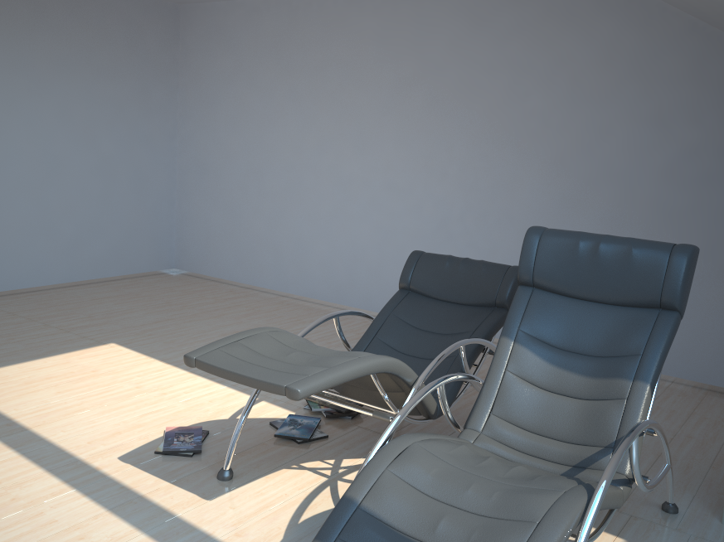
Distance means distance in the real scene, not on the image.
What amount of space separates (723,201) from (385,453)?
12.1 feet

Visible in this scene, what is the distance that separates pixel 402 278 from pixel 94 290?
3967 millimetres

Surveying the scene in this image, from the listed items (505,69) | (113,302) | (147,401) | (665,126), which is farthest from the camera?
(113,302)

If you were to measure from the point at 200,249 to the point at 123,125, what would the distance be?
1540 millimetres

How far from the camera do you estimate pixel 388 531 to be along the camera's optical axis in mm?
2259

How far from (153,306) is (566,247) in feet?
14.5

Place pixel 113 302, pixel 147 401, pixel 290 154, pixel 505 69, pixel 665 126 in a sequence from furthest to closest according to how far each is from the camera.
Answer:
pixel 290 154 > pixel 113 302 > pixel 505 69 > pixel 665 126 > pixel 147 401

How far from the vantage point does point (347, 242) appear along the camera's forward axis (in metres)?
6.95

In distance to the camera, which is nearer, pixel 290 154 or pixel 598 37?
pixel 598 37

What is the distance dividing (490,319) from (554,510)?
1.85m

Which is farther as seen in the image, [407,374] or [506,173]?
[506,173]

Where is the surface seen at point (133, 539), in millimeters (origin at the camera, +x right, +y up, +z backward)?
(-893, -1050, -2900)

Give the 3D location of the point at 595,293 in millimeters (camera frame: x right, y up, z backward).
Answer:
(1024, -100, -3236)

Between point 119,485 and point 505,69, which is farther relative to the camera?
point 505,69

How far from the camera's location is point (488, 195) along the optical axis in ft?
19.9

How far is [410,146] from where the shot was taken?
6.45 metres

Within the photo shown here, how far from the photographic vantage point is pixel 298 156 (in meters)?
7.17

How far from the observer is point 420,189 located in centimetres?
643

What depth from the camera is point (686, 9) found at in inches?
189

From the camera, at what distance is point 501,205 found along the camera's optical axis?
6.02 metres

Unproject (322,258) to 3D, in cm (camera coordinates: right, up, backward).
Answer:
(-39, 13, -714)

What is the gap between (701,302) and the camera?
5233mm

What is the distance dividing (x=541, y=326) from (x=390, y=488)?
1.20m
